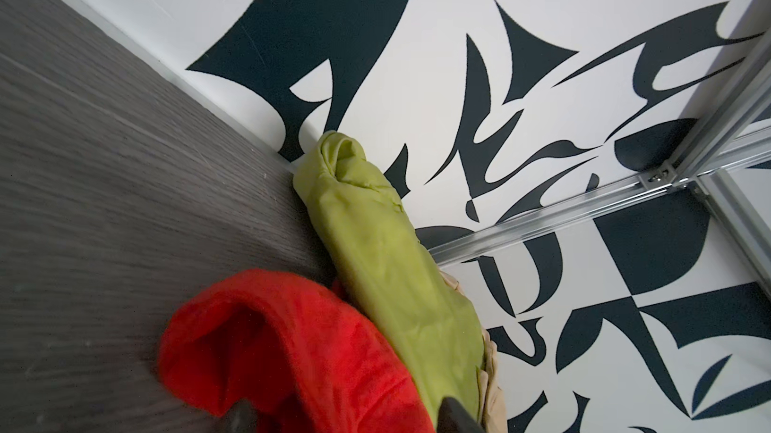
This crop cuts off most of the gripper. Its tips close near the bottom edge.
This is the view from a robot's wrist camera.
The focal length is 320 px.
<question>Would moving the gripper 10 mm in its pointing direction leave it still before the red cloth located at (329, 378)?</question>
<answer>yes</answer>
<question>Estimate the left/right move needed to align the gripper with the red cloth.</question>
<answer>left 4 mm</answer>
